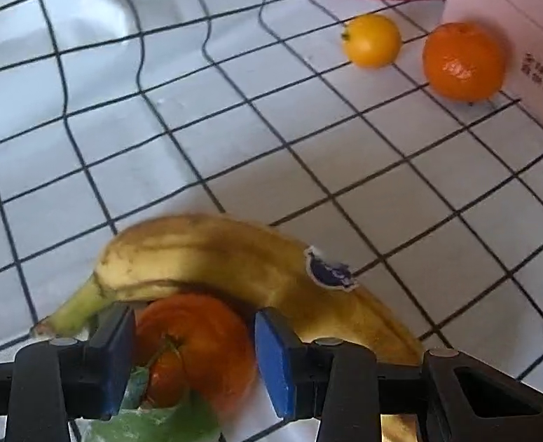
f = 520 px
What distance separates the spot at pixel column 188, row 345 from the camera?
16 cm
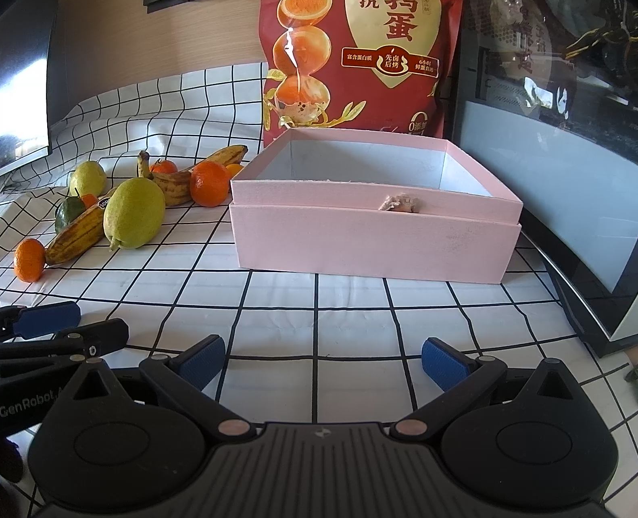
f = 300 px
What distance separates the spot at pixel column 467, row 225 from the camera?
18 cm
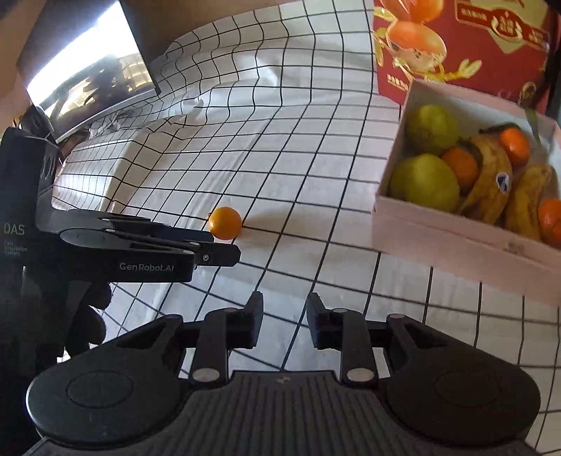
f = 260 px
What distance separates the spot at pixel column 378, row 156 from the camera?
27 cm
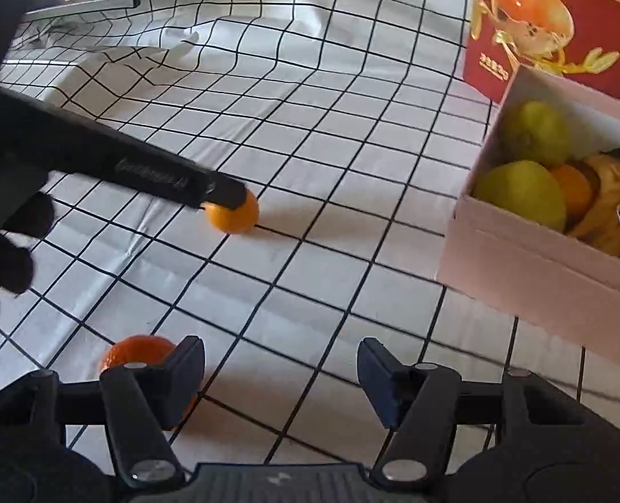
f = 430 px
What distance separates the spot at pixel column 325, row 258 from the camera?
26 cm
